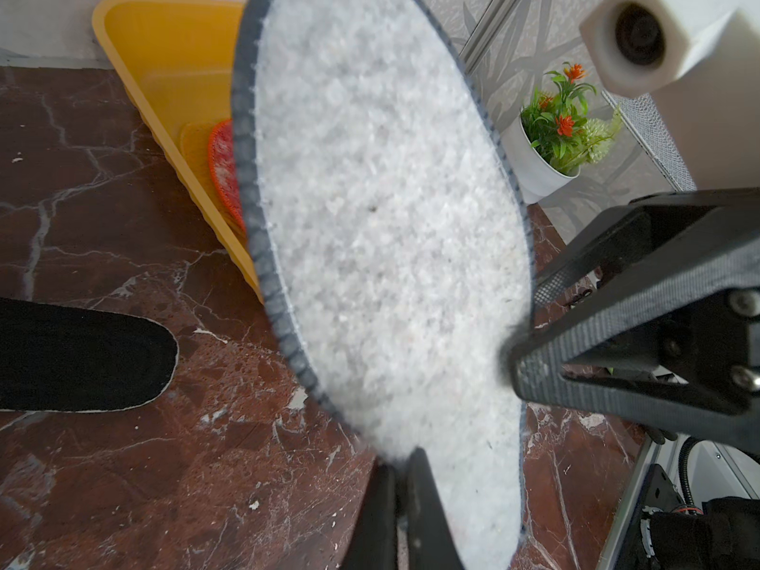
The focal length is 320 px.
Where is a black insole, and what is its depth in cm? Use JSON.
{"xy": [35, 355], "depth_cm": 21.5}
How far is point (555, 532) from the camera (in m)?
0.36
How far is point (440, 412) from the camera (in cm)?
9.1
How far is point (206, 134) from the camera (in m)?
0.34
